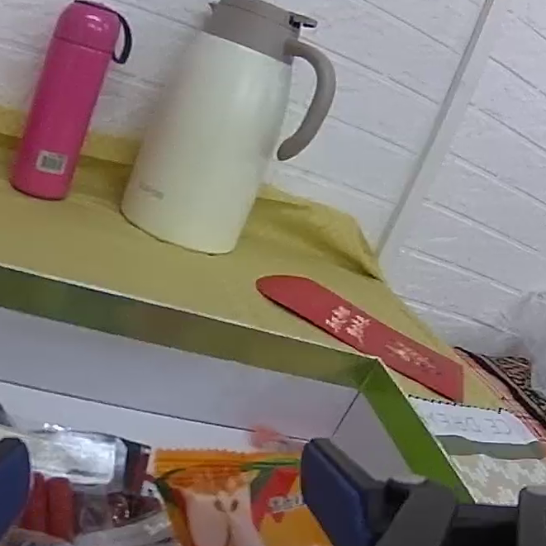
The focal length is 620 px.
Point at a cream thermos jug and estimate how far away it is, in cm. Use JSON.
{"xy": [211, 136], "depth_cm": 58.1}
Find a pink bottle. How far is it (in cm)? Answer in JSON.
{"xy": [83, 43], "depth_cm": 54.5}
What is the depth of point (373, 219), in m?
0.811
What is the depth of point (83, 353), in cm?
31.9
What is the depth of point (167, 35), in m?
0.630
